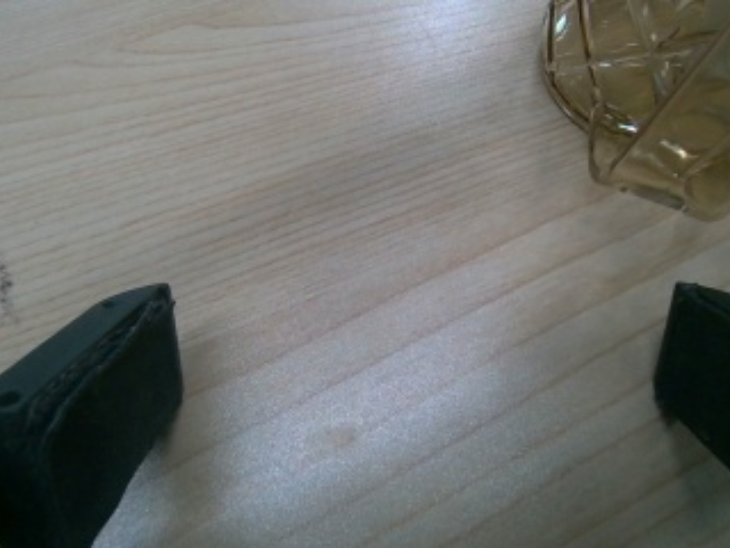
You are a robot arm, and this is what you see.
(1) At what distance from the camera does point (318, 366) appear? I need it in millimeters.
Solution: 101 mm.
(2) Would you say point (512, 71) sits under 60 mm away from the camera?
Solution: No.
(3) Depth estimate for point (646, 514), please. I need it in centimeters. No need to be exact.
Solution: 9 cm.
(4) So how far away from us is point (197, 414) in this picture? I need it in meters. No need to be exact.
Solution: 0.10 m.
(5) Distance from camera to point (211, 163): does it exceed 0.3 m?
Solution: No.
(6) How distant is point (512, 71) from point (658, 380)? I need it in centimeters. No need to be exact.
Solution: 9 cm.
